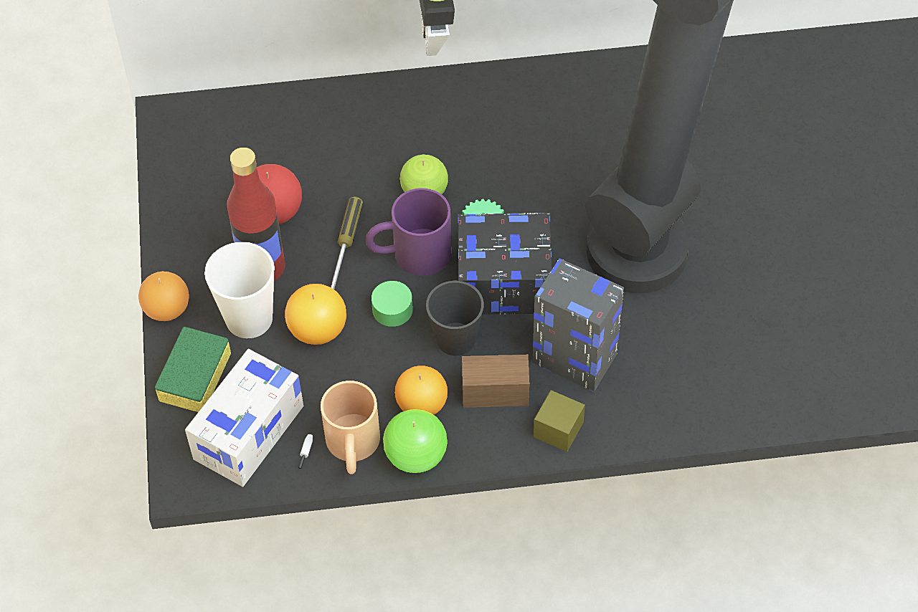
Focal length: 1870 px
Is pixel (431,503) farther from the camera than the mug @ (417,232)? yes
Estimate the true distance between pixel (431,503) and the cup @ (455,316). 0.87 metres
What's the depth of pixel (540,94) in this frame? 2.60 metres
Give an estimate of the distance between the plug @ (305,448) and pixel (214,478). 0.12 metres
